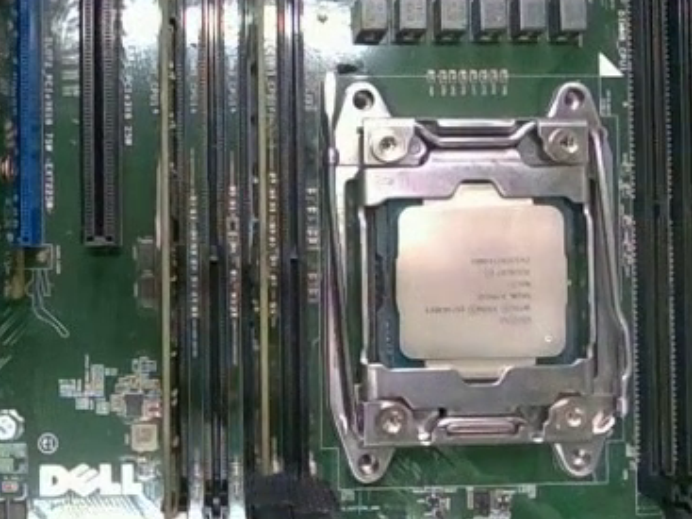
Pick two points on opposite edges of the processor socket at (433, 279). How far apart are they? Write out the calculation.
Physical span ≈ 7.7 cm
Edges: (325, 279), (617, 279)
Apparent span = 617 - 325 = 292 px
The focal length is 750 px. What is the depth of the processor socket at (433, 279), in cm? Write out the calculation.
Depth = focal length * physical span / apparent span = 750 * 7.7 / 292 = 19.8 cm
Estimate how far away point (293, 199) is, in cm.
19.3
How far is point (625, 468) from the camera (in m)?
0.20
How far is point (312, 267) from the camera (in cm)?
19.3
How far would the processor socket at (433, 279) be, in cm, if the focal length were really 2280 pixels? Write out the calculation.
Depth = focal length * physical span / apparent span = 2280 * 7.7 / 292 = 60.1 cm
